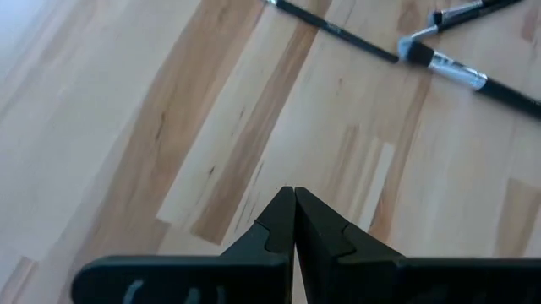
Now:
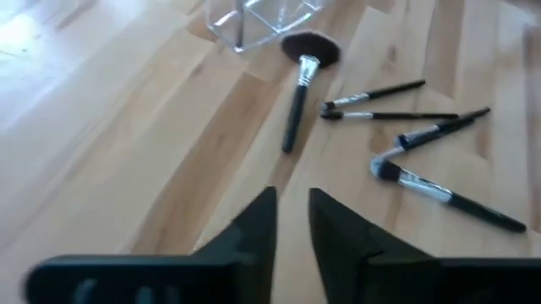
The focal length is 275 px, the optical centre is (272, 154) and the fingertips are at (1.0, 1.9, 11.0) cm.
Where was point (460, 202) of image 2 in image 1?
[494, 89]
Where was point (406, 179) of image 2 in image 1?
[437, 63]
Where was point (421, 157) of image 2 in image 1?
[457, 38]
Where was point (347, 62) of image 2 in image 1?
out of view
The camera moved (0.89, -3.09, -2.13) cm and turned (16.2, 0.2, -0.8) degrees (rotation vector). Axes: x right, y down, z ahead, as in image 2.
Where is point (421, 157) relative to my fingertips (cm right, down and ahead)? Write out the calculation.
In image 1: (457, 38)
Lens distortion: small
With the camera's turn undone = (457, 38) rotated by (-16.2, -0.2, 0.8) degrees = (443, 124)
Parallax in y = 124 - 157 = -33 px
Pixels from centre = 124 - 154 = -30 px
Depth = (focal length * move down - pixels from centre * move ahead) / parallax = (275 * (-3.09) - (-30) * (-2.13)) / (-33) = (-849.75 - 63.9) / (-33) = -913.65 / (-33) = 27.7 cm
Right of the camera: about 15.2 cm
Down from the camera: about 0.3 cm
From the fingertips = (right, down, depth) - fingertips = (15.2, 0.3, 27.7) - (1.0, 1.9, 11.0) = (14.2, -1.6, 16.7) cm
Is that point where the fingertips would close? no
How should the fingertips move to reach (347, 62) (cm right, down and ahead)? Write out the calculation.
In image 1: out of view, so can't triangulate
Depth: about 31.1 cm
Right of the camera = (x - centre x) * depth / focal length = (347 - 272) * 31.1 / 275 = 8.5 cm
Down from the camera = (y - centre y) * depth / focal length = (62 - 154) * 31.1 / 275 = -10.4 cm
From the fingertips = (right, down, depth) - fingertips = (8.5, -10.4, 31.1) - (1.0, 1.9, 11.0) = (7.5, -12.3, 20.1) cm
Is that point where the fingertips would close? no
